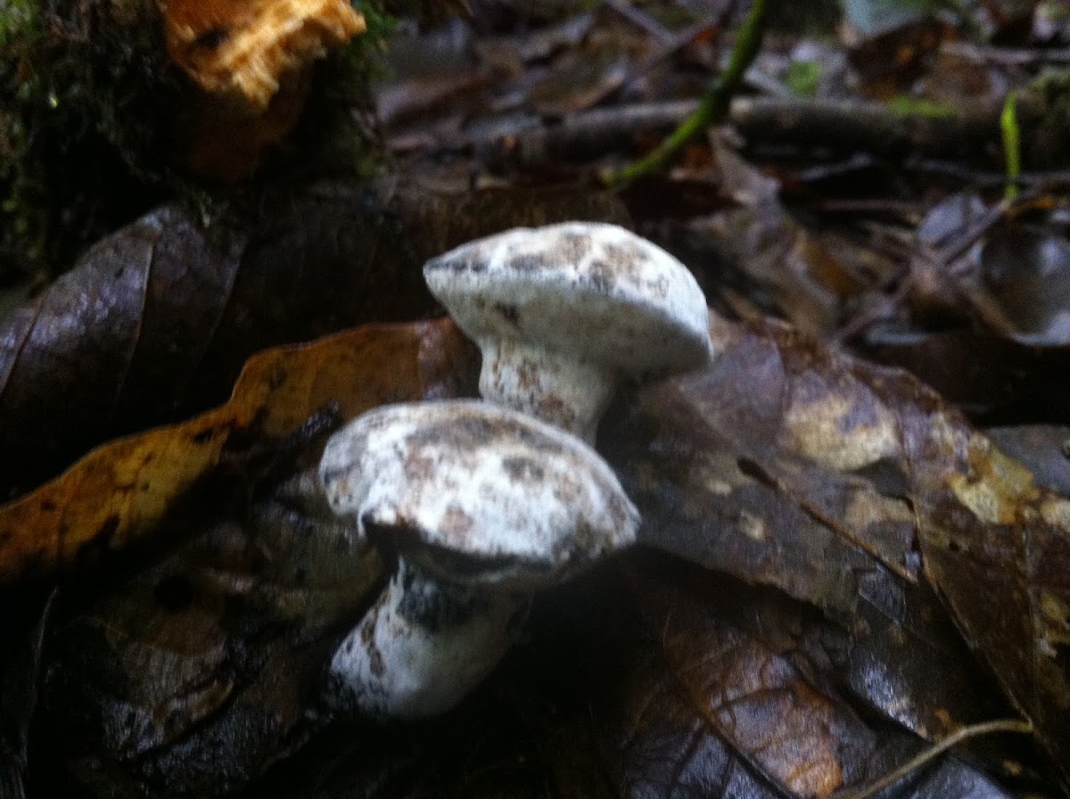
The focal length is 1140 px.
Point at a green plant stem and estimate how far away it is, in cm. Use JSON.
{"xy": [1011, 145], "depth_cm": 44.8}
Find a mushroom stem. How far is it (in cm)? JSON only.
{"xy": [423, 647], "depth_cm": 19.8}
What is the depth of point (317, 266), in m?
0.24
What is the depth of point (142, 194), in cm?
24.3
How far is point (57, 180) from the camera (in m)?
0.24
